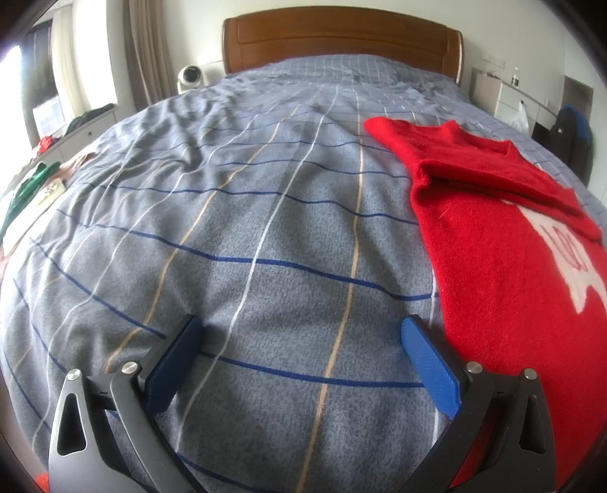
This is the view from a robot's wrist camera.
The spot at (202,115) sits 0.362 m from the camera.
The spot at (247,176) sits 0.166 m from the camera.
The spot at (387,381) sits 0.071 m from the camera.
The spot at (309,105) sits 0.328 m from the camera.
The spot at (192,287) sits 0.101 m from the camera.
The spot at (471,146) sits 0.238 m from the camera.
